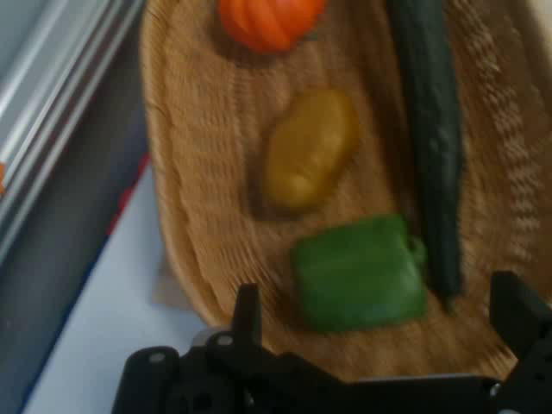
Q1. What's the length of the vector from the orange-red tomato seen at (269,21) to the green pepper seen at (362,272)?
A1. 18.5 centimetres

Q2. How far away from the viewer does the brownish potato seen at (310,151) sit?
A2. 32.5 centimetres

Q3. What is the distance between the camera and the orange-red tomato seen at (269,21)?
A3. 36.5 centimetres

